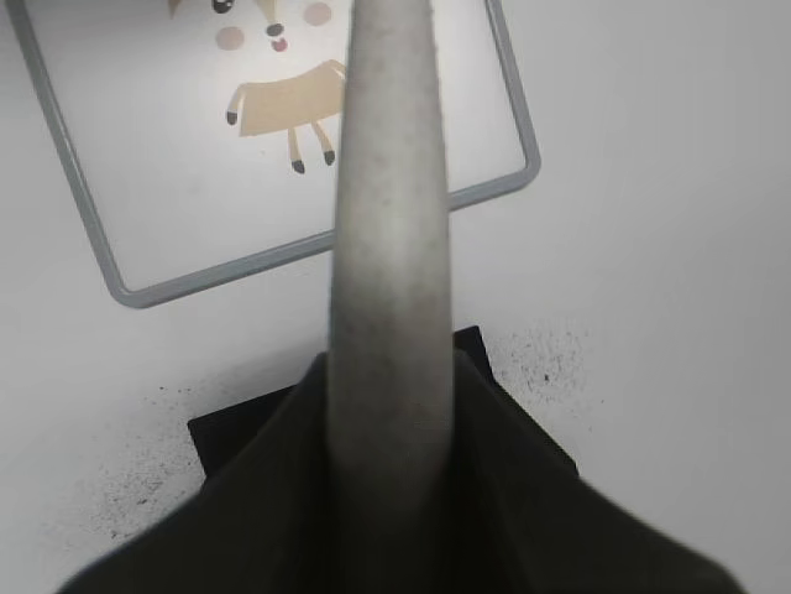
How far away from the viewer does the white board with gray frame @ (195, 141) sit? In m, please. 0.295 m.
